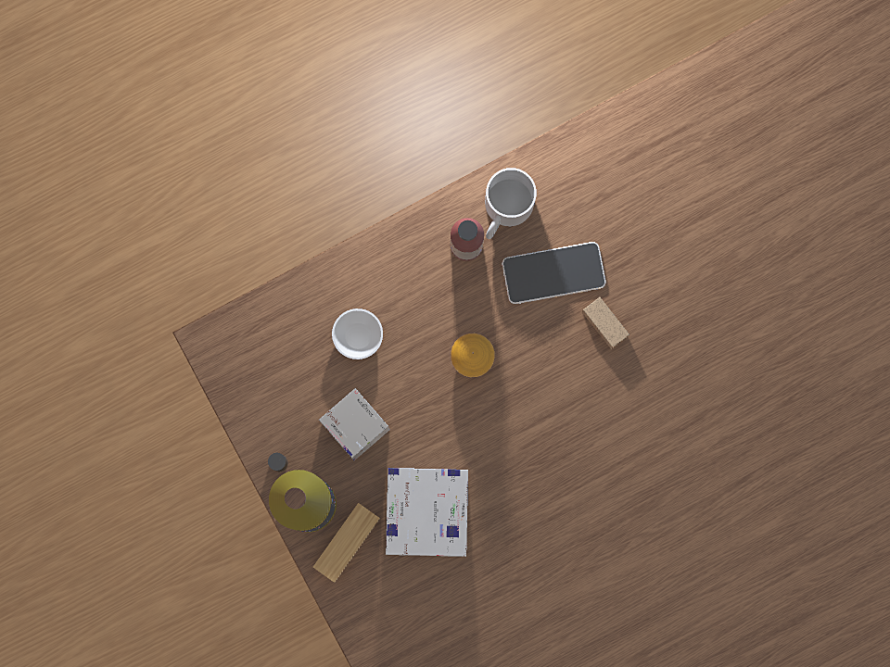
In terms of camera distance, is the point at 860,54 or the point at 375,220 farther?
the point at 375,220

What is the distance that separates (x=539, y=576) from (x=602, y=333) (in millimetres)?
396

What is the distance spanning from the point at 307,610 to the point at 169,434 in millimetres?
420

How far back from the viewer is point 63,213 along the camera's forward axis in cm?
388.4

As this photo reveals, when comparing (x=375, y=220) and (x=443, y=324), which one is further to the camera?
(x=375, y=220)

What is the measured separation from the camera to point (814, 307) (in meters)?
3.261

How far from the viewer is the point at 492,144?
3.902 metres

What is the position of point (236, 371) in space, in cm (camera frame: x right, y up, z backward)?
(-33.1, -6.1, -324.7)

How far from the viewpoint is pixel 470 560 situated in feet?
10.546

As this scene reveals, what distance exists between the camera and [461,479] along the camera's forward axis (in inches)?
123.99

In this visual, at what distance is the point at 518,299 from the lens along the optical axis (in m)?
3.253

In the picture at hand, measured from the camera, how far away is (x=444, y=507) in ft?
10.316

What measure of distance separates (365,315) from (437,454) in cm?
24.8

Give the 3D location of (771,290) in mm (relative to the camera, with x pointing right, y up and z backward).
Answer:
(523, 69, -3264)

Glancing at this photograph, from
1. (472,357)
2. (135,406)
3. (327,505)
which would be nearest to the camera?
(327,505)

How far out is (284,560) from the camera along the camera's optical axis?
3812 millimetres

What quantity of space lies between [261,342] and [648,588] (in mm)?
726
